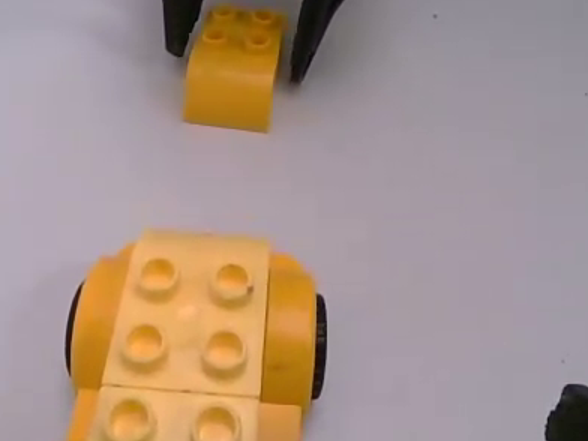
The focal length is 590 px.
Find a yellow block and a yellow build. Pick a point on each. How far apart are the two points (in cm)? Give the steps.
Yellow block: pixel (234, 59), depth ≈ 20.9 cm
Yellow build: pixel (197, 332), depth ≈ 12.3 cm
Gap in the image plane ≈ 7.9 cm
Depth gap = 20.9 − 12.3 = 8.6 cm
Straight-line distance = √(gap in the image plane² + depth gap²) = √(7.9² + 8.6²) = 11.7 cm
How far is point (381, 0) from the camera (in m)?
0.278
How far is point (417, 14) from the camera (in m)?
0.272
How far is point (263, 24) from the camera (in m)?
0.220
